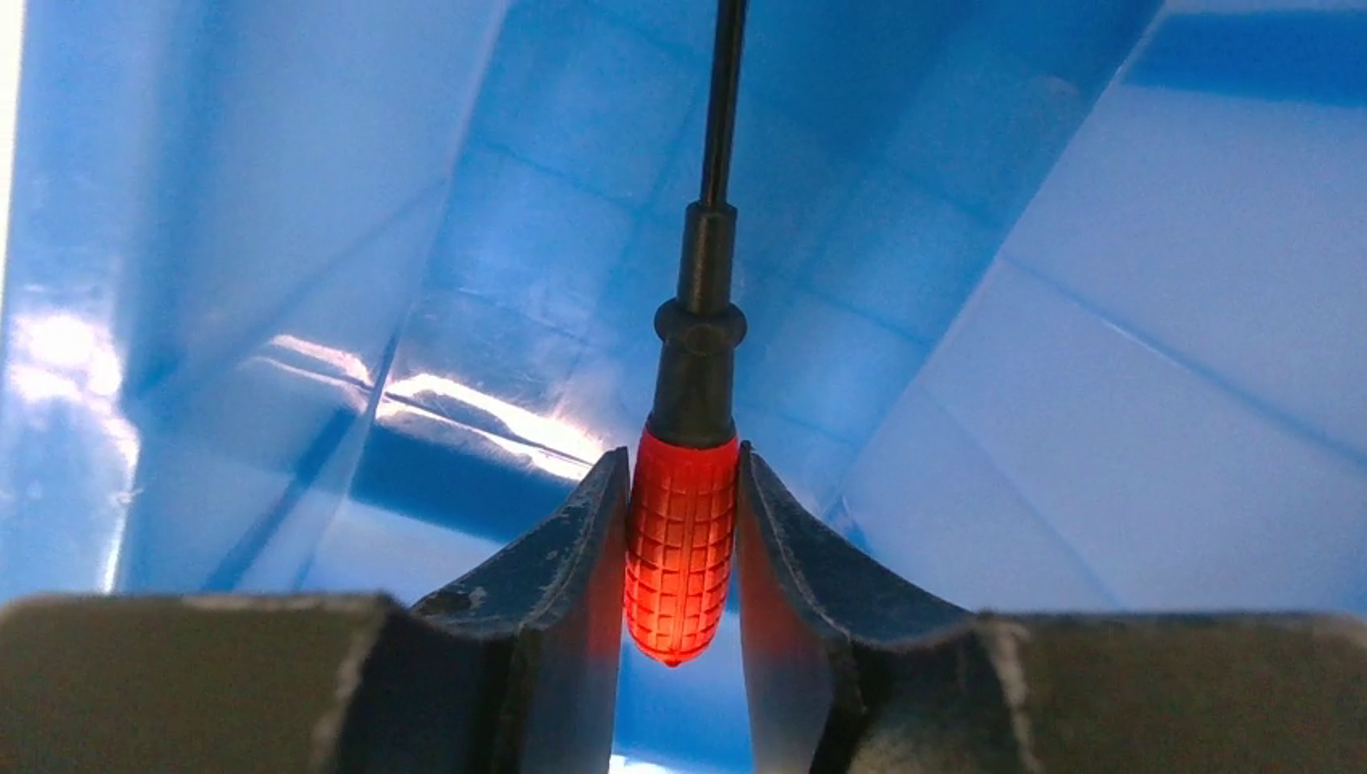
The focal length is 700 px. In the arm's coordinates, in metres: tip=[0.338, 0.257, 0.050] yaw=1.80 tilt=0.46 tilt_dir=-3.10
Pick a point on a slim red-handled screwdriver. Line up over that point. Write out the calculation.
Slim red-handled screwdriver: at (681, 523)
Where the gripper would land: (682, 466)
Offset right in the image ≈ -0.002 m
Offset up in the image ≈ 0.004 m
Image right, in the arm's axes = (cos(yaw), sin(yaw)) = (cos(1.80), sin(1.80)) = (-0.227, 0.974)
Image up, in the arm's axes = (-sin(yaw), cos(yaw)) = (-0.974, -0.227)
Move = offset right * image right + offset up * image up = -0.002 * (-0.227, 0.974) + 0.004 * (-0.974, -0.227) = (-0.003, -0.003) m
Target = tip + move = (0.338, 0.257) + (-0.003, -0.003) = (0.335, 0.254) m
Length of the move = sqrt((-0.003)^2 + (-0.003)^2) = 0.004 m
Already lined up (within 0.02 m)? 0.004 < 0.02, so yes
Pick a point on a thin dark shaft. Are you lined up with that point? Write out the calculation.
Thin dark shaft: at (724, 89)
Where the gripper would land: (682, 466)
Offset right in the image ≈ 0.005 m
Offset up in the image ≈ 0.075 m
Image right, in the arm's axes = (cos(yaw), sin(yaw)) = (cos(1.80), sin(1.80)) = (-0.227, 0.974)
Image up, in the arm's axes = (-sin(yaw), cos(yaw)) = (-0.974, -0.227)
Move = offset right * image right + offset up * image up = 0.005 * (-0.227, 0.974) + 0.075 * (-0.974, -0.227) = (-0.074, -0.012) m
Target = tip + move = (0.338, 0.257) + (-0.074, -0.012) = (0.264, 0.245) m
Length of the move = sqrt((-0.074)^2 + (-0.012)^2) = 0.075 m
Lined up (within 0.02 m)? 0.075 >= 0.02, so no
